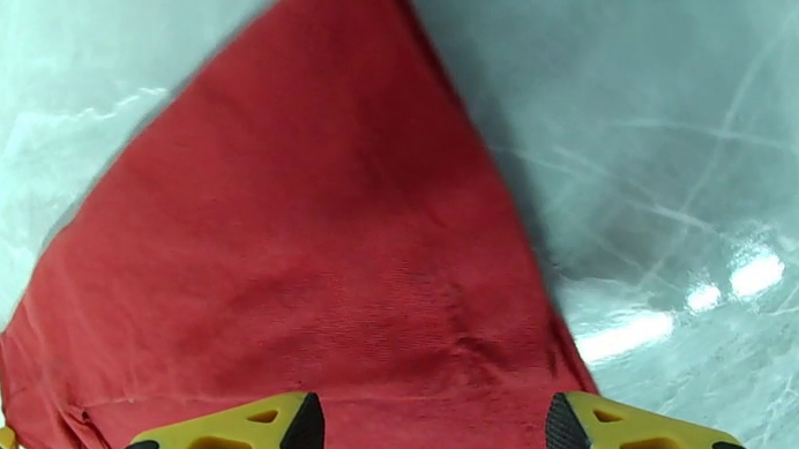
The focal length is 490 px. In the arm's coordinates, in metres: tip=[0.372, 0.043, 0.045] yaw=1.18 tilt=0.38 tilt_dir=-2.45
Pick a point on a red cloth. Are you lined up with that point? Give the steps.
Red cloth: at (308, 227)
Where the gripper would land: (486, 327)
Offset right in the picture ≈ -0.052 m
Offset up in the picture ≈ 0.021 m
Picture right, in the arm's axes = (cos(yaw), sin(yaw)) = (cos(1.18), sin(1.18)) = (0.381, 0.925)
Picture up, in the arm's axes = (-sin(yaw), cos(yaw)) = (-0.925, 0.381)
Move = offset right × picture right + offset up × picture up = -0.052 × (0.381, 0.925) + 0.021 × (-0.925, 0.381) = (-0.039, -0.040) m
Target = tip + move = (0.372, 0.043) + (-0.039, -0.040) = (0.333, 0.003) m
Distance to move = √((-0.039)² + (-0.040)²) = 0.056 m
Lined up (within 0.02 m)? 0.056 ≥ 0.02, so no
